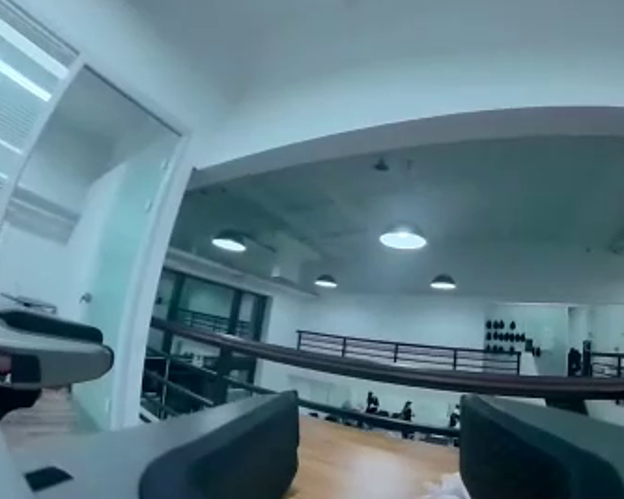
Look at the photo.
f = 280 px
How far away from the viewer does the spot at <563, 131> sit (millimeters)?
1040 millimeters.
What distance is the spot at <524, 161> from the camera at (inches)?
118.4 inches.
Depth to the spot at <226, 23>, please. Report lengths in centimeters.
243.4 centimeters.
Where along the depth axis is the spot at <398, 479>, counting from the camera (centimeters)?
54.7 centimeters.
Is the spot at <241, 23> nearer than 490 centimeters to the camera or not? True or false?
True.
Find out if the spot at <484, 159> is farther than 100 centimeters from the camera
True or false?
True.
